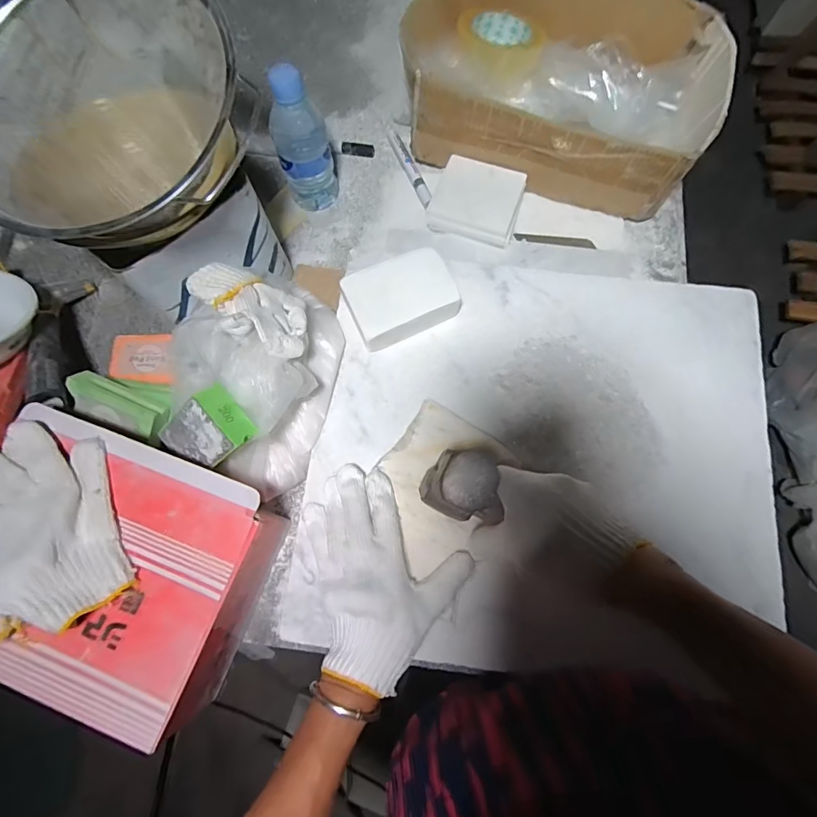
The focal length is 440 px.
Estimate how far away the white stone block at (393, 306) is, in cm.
46.7
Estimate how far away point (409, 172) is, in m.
0.570
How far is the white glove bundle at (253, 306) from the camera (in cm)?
41.7
